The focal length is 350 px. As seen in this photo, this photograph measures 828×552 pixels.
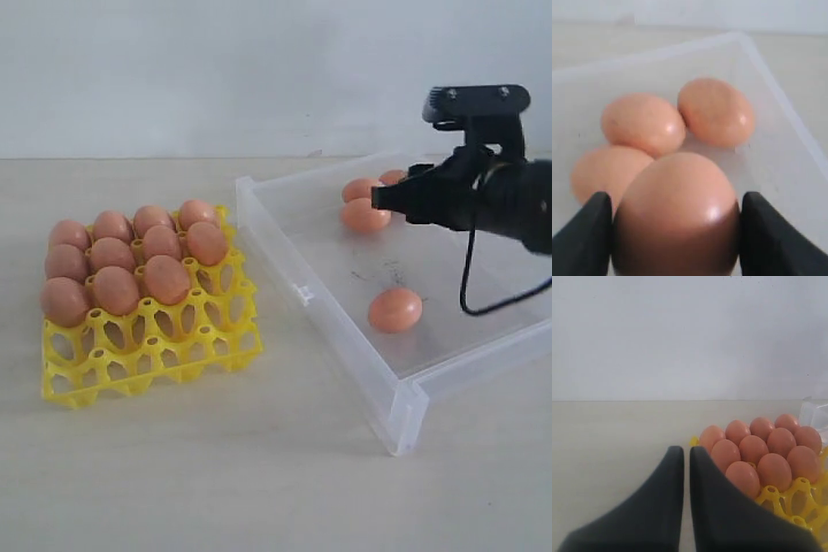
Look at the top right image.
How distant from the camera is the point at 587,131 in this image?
28.0 centimetres

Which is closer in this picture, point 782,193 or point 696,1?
point 782,193

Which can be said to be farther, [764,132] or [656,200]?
[764,132]

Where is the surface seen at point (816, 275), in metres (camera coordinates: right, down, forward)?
(0.025, 0.028, 0.074)

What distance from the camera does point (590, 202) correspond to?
0.106 m

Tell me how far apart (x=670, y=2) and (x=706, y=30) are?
4.4cm

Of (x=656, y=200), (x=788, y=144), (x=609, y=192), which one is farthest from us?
(x=788, y=144)

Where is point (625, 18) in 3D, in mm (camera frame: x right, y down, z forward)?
(-66, -122, 360)

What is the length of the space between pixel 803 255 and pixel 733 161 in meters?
0.172

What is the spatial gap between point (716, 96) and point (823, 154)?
0.279ft

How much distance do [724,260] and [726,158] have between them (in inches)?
5.95

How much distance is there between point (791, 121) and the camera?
27.3 cm

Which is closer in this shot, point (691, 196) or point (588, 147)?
point (691, 196)

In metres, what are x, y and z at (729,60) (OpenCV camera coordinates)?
(0.036, -0.070, 0.320)

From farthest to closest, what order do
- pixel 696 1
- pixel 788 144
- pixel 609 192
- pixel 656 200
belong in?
pixel 696 1
pixel 788 144
pixel 609 192
pixel 656 200

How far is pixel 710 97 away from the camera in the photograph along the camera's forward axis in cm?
25.2

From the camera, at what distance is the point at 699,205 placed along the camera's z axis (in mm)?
106

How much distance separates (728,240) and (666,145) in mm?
124

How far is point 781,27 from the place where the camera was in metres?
0.339

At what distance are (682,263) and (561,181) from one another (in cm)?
17.5

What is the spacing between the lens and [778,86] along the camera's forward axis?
0.971 ft

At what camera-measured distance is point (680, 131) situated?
0.238 m

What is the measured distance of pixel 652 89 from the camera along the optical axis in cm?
30.7
